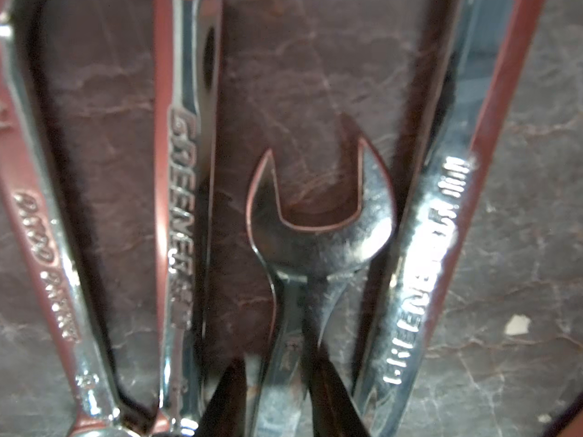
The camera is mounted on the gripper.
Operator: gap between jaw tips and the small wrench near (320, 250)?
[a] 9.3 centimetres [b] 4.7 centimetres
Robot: [b] 4.7 centimetres
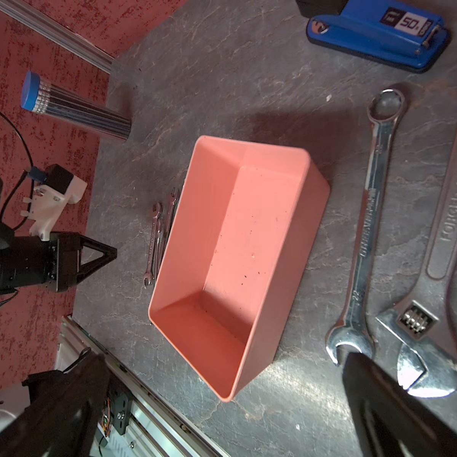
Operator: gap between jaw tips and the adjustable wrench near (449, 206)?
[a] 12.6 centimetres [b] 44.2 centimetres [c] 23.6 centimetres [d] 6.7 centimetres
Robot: [c] 23.6 centimetres
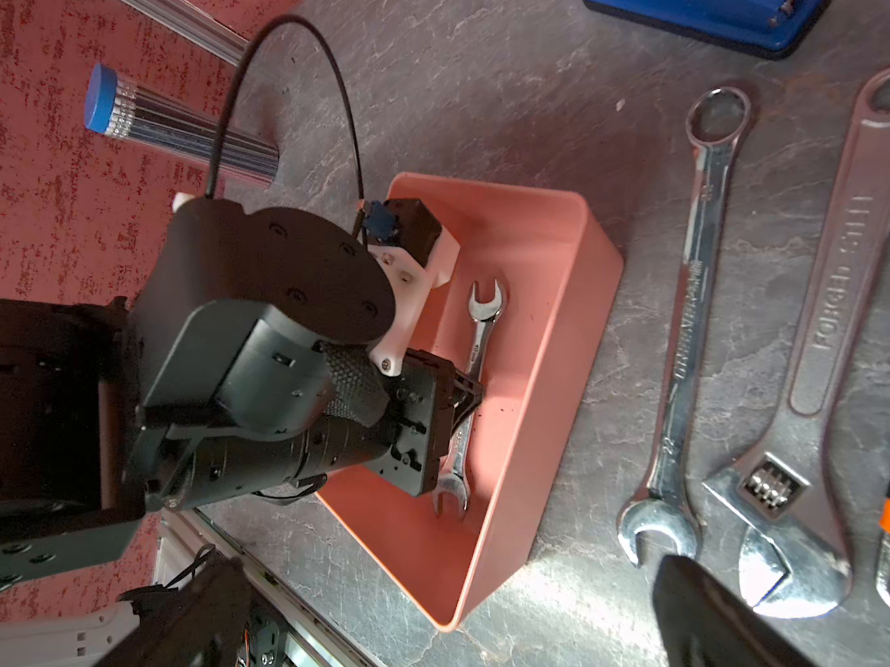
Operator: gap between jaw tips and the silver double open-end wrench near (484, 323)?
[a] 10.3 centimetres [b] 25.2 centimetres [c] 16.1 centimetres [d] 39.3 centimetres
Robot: [b] 25.2 centimetres
